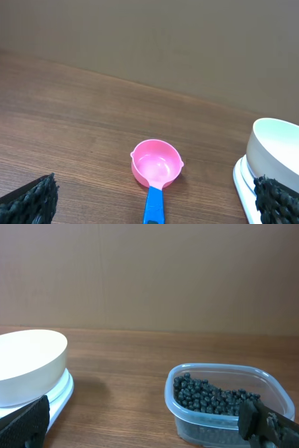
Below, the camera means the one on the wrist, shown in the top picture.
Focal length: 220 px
Q1. What's the camera depth reading for the blue handle @ [154, 207] in metres?
A1. About 0.255 metres

Q2. What's the 3D distance the point at [276, 188] to the blue handle @ [154, 207] in metres?
A2. About 0.198 metres

Q3. Could you estimate how far the point at [218, 51] is from the camera in metres?
A3. About 0.562 metres

Q4. How do the point at [12, 105] and the point at [276, 188] compare, which is closer to the camera?
A4. The point at [276, 188]

Q5. Report the depth value at the point at [84, 111]. Give it in metres.
A5. About 0.436 metres

Q6. Is the point at [208, 126] farther from the camera than the point at [276, 87], or is it the other way around?
A6. The point at [276, 87]

